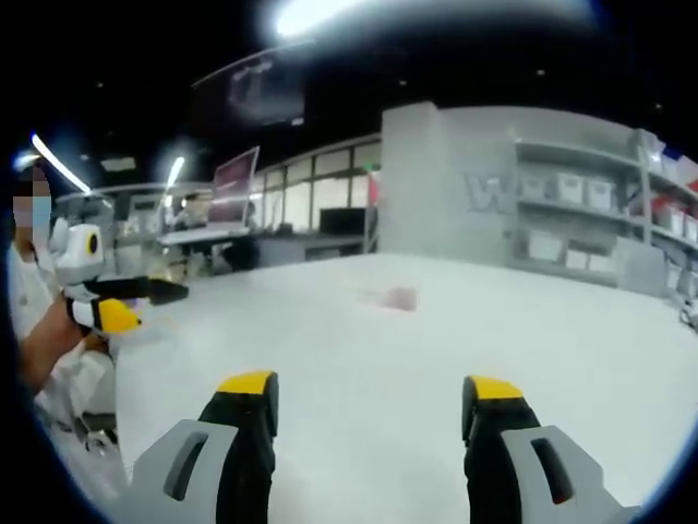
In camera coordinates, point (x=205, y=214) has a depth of 4.07 m.
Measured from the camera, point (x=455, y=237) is 3.01 m away.
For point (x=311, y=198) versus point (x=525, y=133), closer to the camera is point (x=525, y=133).
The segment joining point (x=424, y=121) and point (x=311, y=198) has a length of 2.68 m.
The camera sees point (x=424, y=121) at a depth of 2.88 m.
